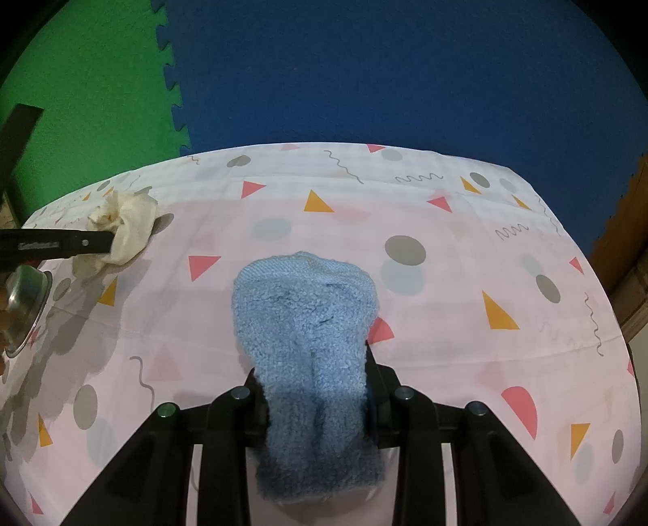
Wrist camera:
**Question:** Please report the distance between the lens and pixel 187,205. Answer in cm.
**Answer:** Approximately 22.1 cm.

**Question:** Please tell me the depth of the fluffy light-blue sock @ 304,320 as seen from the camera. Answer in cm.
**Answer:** Close to 9.9 cm.

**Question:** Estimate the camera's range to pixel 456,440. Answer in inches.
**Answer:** 2.4 in from the camera.

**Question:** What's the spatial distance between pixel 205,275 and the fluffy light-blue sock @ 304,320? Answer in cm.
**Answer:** Straight line: 9.8 cm.

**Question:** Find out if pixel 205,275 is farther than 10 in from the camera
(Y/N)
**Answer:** N

